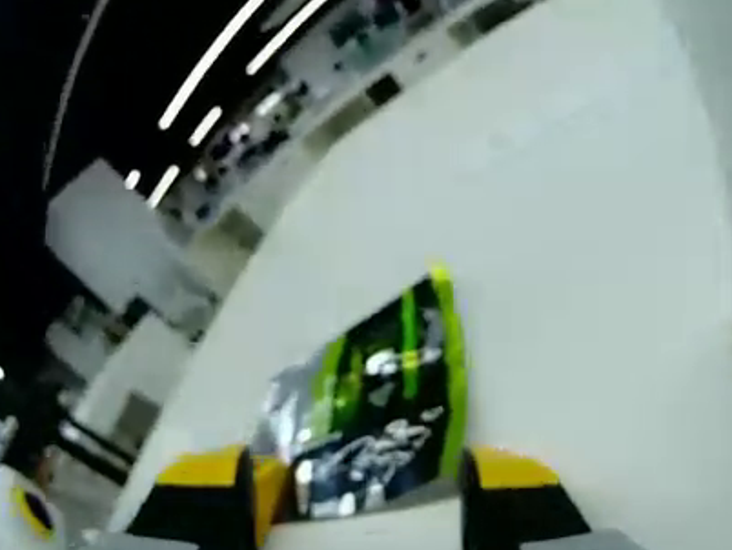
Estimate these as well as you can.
- Which one is farther, camera-wise: the surface at [456, 35] or the flat sachet near [370, 403]? Tell me briefly.
- I'd go with the surface at [456, 35].
- Tell me how far into the scene the surface at [561, 206] sits, measured from the camera. Tell me briefly.
- The depth is 17 centimetres.
- how far away is the surface at [621, 73] from the camera in this shot
Tell me briefly.
- I'd say 21 centimetres.
- Need depth of the surface at [259, 392] from the camera. Tell me briefly.
- Roughly 28 centimetres.
- Using depth, how far is the surface at [660, 476] from the surface at [621, 73]? Tell me briefly.
- About 27 centimetres, straight-line.
